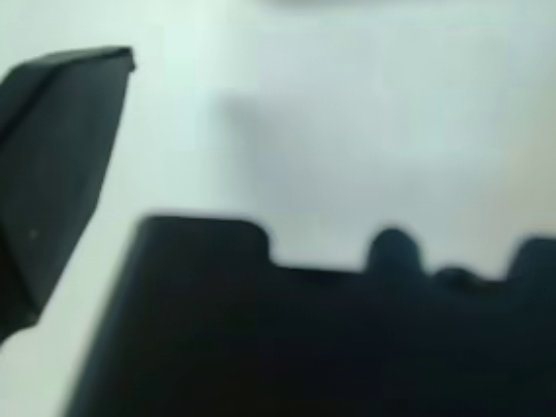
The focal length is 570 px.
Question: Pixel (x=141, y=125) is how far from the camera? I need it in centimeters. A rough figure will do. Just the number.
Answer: 15

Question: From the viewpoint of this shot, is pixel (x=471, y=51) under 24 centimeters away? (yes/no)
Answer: Yes

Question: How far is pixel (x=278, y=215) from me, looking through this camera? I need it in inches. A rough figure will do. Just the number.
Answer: 5

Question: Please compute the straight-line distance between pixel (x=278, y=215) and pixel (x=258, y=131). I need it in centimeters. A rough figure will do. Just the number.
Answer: 2

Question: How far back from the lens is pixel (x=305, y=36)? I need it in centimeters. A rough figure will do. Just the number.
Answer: 13

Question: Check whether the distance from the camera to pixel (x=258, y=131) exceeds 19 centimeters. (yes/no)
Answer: No

